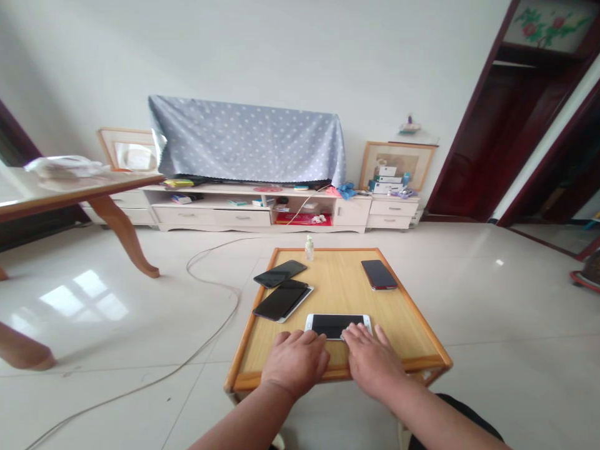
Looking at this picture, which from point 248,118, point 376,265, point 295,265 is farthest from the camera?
point 248,118

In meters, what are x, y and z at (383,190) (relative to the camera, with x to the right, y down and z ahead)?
(0.776, -0.421, 1.736)

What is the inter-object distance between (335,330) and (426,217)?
7.069ft

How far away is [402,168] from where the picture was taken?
190.7 cm

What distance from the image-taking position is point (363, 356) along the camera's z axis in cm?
32.5

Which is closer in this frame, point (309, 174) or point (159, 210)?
point (309, 174)

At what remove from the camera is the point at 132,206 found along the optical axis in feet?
6.992

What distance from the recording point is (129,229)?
49.49 inches

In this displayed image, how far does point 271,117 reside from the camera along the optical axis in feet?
5.167

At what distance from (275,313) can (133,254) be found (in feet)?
3.918

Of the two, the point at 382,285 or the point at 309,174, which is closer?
the point at 382,285

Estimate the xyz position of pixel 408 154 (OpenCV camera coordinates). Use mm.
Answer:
(1057, -910, 1796)

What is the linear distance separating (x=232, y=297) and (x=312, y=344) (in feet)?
3.126

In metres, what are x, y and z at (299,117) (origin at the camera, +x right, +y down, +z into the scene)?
(0.014, -1.058, 1.562)

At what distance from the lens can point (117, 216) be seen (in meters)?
1.200

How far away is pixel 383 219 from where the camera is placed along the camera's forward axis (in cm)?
184.5

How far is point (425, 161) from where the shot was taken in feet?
6.090

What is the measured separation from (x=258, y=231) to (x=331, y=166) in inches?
40.87

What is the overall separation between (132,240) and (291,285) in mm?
1131

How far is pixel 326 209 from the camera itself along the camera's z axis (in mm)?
2142

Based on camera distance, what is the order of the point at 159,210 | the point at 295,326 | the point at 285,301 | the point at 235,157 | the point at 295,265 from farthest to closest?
the point at 159,210 → the point at 235,157 → the point at 295,265 → the point at 285,301 → the point at 295,326

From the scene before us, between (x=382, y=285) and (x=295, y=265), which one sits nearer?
(x=382, y=285)

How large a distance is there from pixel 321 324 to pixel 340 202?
142.3 centimetres
